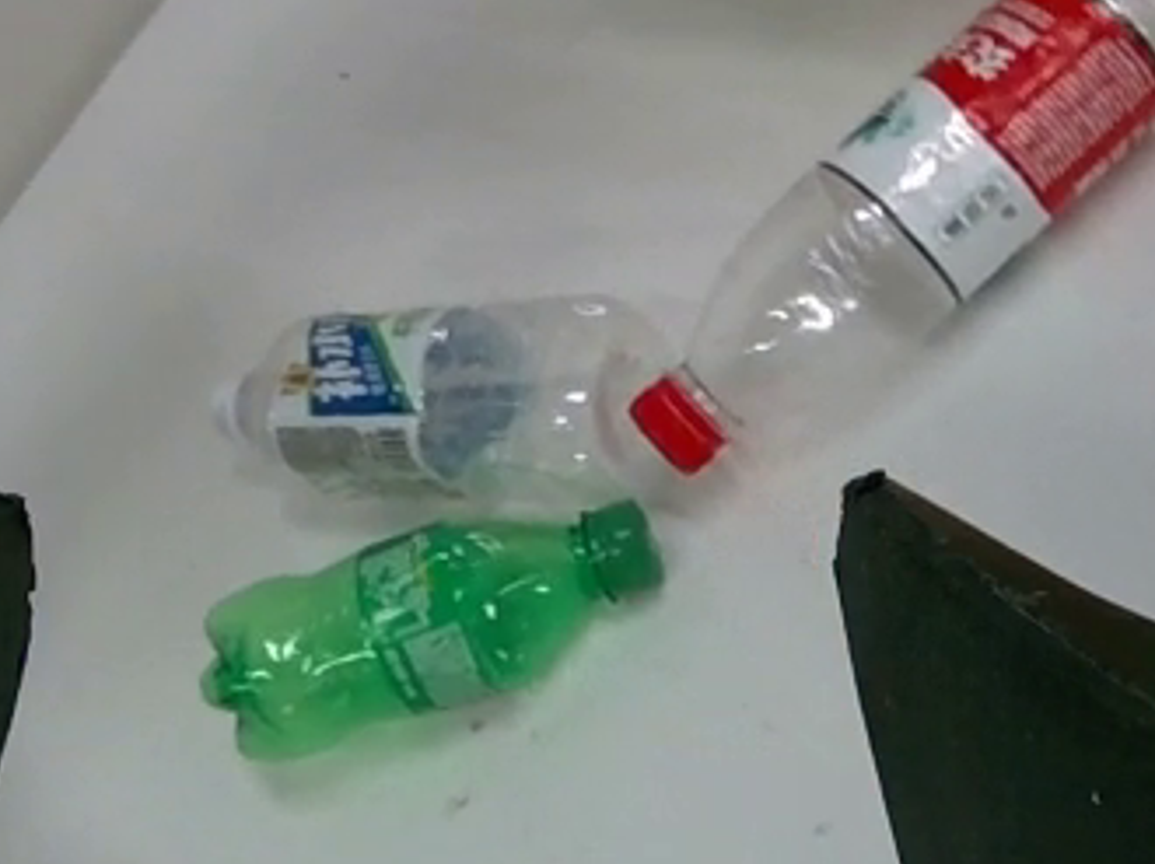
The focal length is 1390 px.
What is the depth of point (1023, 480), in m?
0.406
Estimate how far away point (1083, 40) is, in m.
0.406
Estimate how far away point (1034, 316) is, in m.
0.431
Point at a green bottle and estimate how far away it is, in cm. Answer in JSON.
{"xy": [449, 613], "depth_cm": 44.5}
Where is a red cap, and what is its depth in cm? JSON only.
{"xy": [673, 414], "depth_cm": 44.1}
